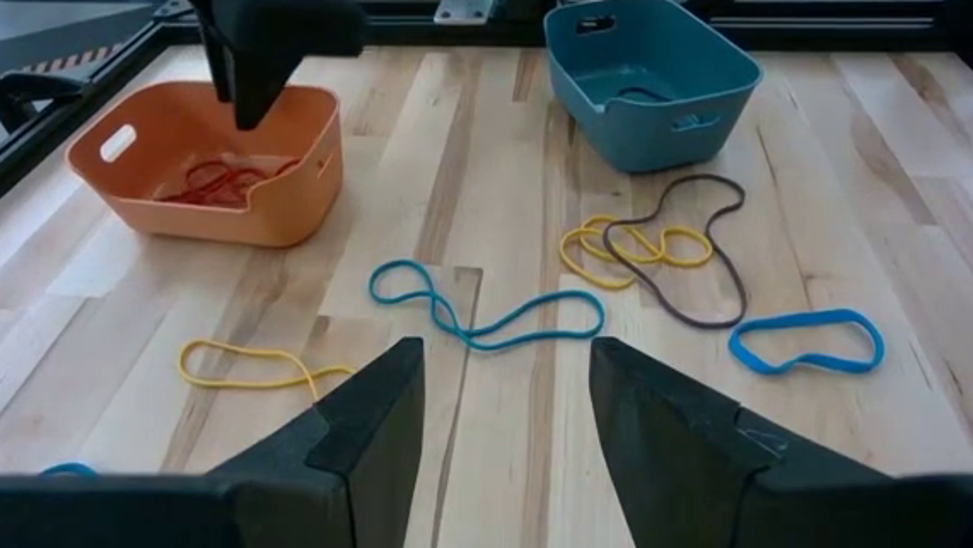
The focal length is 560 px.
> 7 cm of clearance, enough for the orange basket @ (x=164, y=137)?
No
